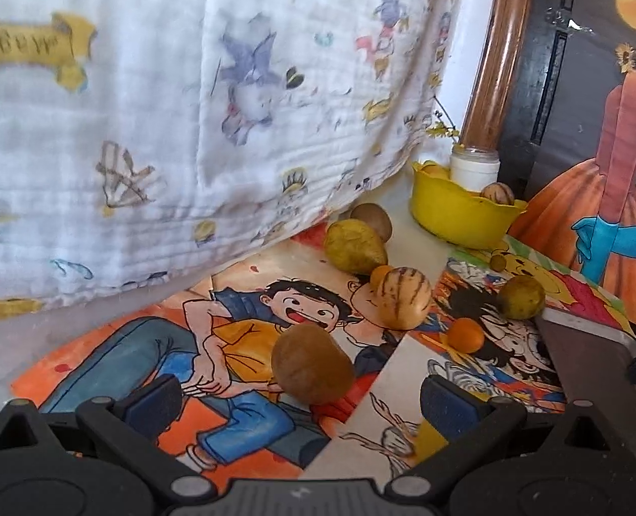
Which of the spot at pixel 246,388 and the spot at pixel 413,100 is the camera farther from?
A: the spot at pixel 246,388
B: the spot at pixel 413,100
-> B
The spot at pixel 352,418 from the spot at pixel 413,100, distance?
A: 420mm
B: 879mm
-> A
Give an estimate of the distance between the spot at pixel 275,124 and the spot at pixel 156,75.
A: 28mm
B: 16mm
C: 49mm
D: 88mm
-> D
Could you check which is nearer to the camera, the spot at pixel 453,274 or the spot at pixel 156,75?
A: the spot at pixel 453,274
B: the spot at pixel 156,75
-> B
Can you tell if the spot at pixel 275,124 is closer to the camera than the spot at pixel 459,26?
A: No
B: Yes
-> B
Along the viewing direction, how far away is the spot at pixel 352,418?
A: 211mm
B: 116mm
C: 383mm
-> A
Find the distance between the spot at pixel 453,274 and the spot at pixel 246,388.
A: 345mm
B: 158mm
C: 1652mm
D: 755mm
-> A
